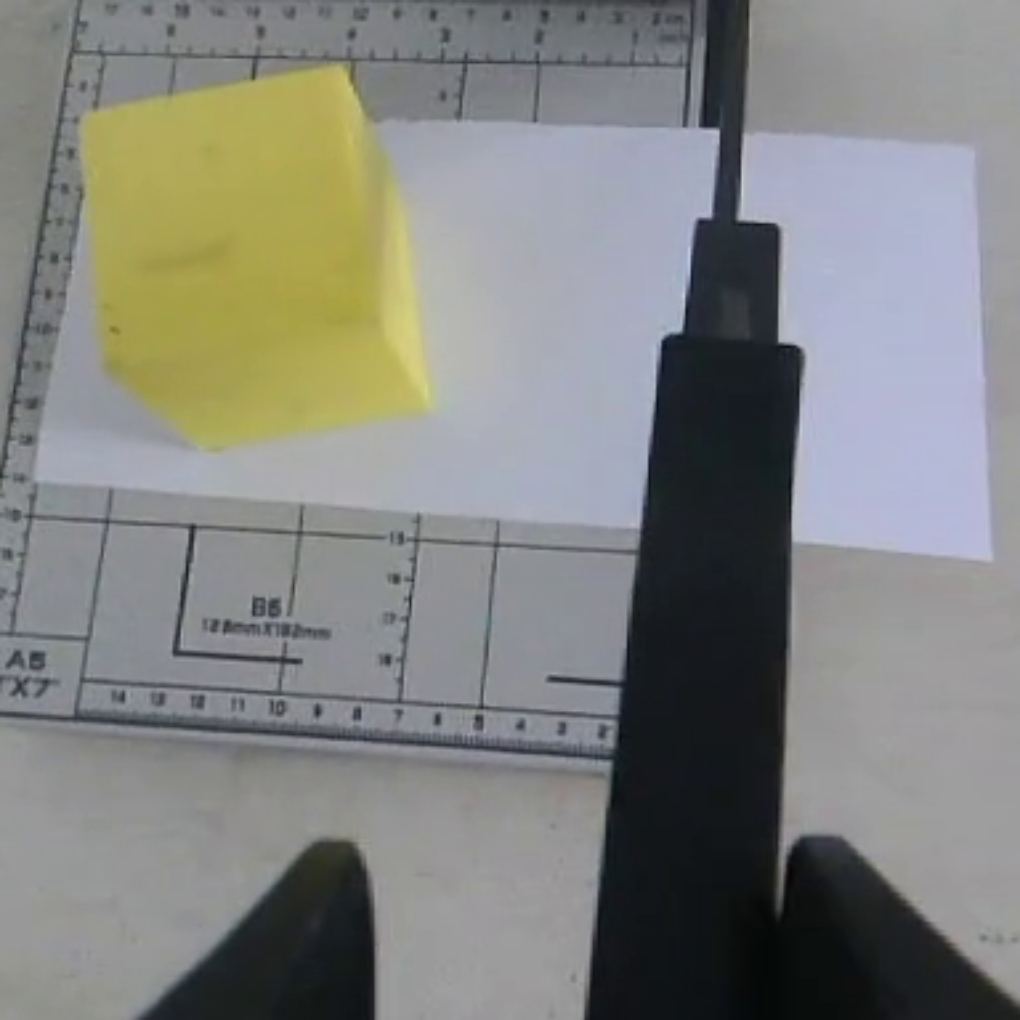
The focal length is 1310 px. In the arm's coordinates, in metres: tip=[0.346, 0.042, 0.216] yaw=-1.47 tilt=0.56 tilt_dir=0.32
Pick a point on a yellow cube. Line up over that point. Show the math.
Yellow cube: pixel (253, 253)
Spot straight below the gripper: (574, 927)
Error right in the image ≈ -0.087 m
Error up in the image ≈ 0.128 m
Image right, in the arm's axes = (cos(yaw), sin(yaw)) = (cos(-1.47), sin(-1.47)) = (0.101, -0.995)
Image up, in the arm's axes = (-sin(yaw), cos(yaw)) = (0.995, 0.101)
Move = error right · image right + error up · image up = -0.087 · (0.101, -0.995) + 0.128 · (0.995, 0.101) = (0.119, 0.099) m
Goal = tip + move = (0.346, 0.042) + (0.119, 0.099) = (0.465, 0.141) m
Length of the move = √(0.119² + 0.099²) = 0.155 m
Lined up before moving (within 0.02 m)? 0.155 ≥ 0.02, so no
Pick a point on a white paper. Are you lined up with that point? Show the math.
White paper: pixel (851, 346)
Spot straight below the gripper: (574, 927)
Error right in the image ≈ 0.046 m
Error up in the image ≈ 0.132 m
Image right, in the arm's axes = (cos(yaw), sin(yaw)) = (cos(-1.47), sin(-1.47)) = (0.101, -0.995)
Image up, in the arm's axes = (-sin(yaw), cos(yaw)) = (0.995, 0.101)
Move = error right · image right + error up · image up = 0.046 · (0.101, -0.995) + 0.132 · (0.995, 0.101) = (0.136, -0.032) m
Goal = tip + move = (0.346, 0.042) + (0.136, -0.032) = (0.482, 0.010) m
Length of the move = √(0.136² + (-0.032)²) = 0.140 m
Lined up (within 0.02 m)? 0.140 ≥ 0.02, so no
